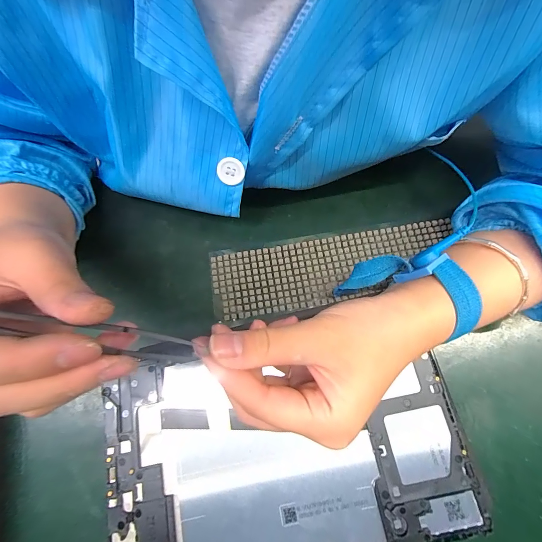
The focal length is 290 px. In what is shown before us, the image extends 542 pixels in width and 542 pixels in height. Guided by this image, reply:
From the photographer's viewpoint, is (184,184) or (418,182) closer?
(184,184)

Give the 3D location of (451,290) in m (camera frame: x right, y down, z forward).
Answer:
(0.106, 0.012, 0.172)

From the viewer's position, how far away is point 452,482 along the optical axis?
0.19m

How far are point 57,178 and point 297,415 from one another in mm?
253

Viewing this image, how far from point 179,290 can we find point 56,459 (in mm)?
157

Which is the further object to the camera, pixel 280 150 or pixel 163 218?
pixel 163 218

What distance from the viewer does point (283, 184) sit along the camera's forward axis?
0.24 meters

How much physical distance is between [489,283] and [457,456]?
4.52 inches

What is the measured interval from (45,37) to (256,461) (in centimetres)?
29.4

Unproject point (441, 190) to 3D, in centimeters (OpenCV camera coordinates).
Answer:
(16.1, -7.6, 27.8)

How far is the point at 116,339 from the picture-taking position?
0.13 metres

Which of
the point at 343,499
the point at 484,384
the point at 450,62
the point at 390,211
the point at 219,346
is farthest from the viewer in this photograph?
the point at 390,211

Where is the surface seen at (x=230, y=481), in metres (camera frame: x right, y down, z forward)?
(-0.027, 0.140, 0.196)

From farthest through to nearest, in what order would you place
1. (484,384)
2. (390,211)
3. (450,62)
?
(390,211), (484,384), (450,62)

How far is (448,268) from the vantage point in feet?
0.59

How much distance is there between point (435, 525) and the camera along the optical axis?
183mm

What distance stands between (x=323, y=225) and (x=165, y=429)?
204 mm

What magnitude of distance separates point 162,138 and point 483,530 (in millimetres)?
326

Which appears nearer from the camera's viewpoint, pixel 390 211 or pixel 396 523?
pixel 396 523

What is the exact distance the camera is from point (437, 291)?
6.77 inches

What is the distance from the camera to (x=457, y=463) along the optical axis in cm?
19.2

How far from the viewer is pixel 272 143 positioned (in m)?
0.20

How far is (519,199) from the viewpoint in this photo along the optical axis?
0.19 metres
